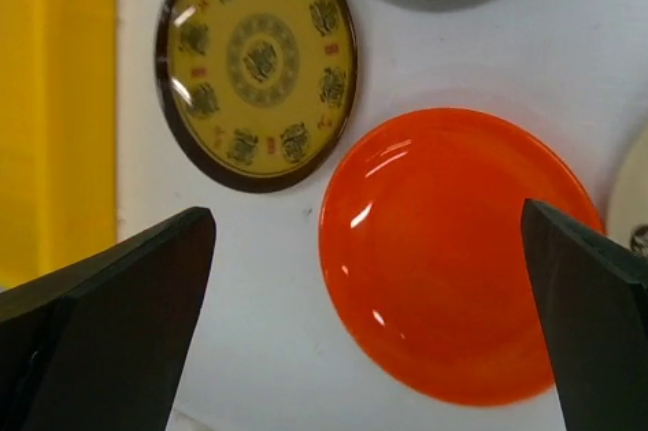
Q: Turning the image 90 degrees clockwise, in which half would the yellow bin @ [2, 95] land, bottom or top?
A: Top
Q: If the yellow bin @ [2, 95] were slid sideways to the farther side edge of the photo, which edge would it reach, right or left?
A: Right
